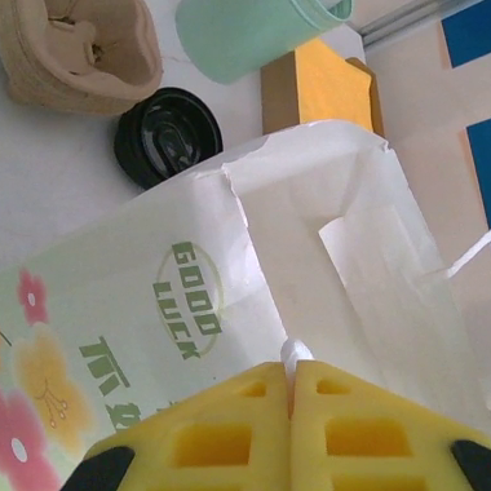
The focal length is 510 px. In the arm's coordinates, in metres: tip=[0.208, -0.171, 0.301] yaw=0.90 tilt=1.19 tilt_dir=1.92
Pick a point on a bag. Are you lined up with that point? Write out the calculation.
Bag: at (128, 318)
Where the gripper would land if it went straight down: left of the picture
Offset right in the picture ≈ 0.012 m
Offset up in the picture ≈ 0.026 m
Picture right, in the arm's axes = (cos(yaw), sin(yaw)) = (cos(0.90), sin(0.90)) = (0.622, 0.783)
Picture up, in the arm's axes = (-sin(yaw), cos(yaw)) = (-0.783, 0.622)
Move = offset right × picture right + offset up × picture up = 0.012 × (0.622, 0.783) + 0.026 × (-0.783, 0.622) = (-0.013, 0.026) m
Target = tip + move = (0.208, -0.171) + (-0.013, 0.026) = (0.195, -0.145) m
Length of the move = √((-0.013)² + 0.026²) = 0.029 m
Lined up (within 0.02 m)? 0.029 ≥ 0.02, so no
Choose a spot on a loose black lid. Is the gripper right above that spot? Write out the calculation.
Loose black lid: at (168, 136)
Where the gripper would land if it went straight down: left of the picture
Offset right in the picture ≈ 0.148 m
Offset up in the picture ≈ 0.238 m
Picture right, in the arm's axes = (cos(yaw), sin(yaw)) = (cos(0.90), sin(0.90)) = (0.622, 0.783)
Picture up, in the arm's axes = (-sin(yaw), cos(yaw)) = (-0.783, 0.622)
Move = offset right × picture right + offset up × picture up = 0.148 × (0.622, 0.783) + 0.238 × (-0.783, 0.622) = (-0.094, 0.264) m
Target = tip + move = (0.208, -0.171) + (-0.094, 0.264) = (0.114, 0.093) m
Length of the move = √((-0.094)² + 0.264²) = 0.280 m
Lined up (within 0.02 m)? 0.280 ≥ 0.02, so no
